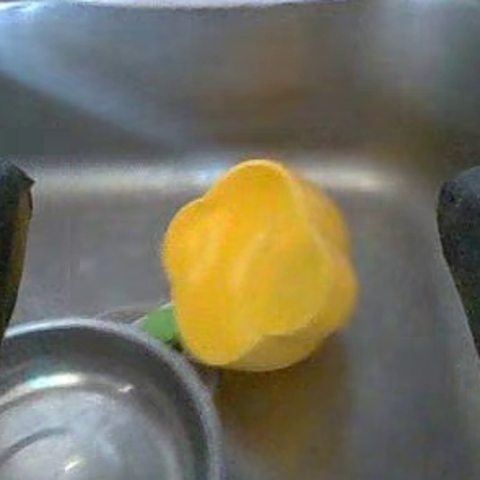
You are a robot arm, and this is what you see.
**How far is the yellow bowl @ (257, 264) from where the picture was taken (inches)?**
13 in

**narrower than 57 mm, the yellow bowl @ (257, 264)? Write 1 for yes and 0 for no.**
0

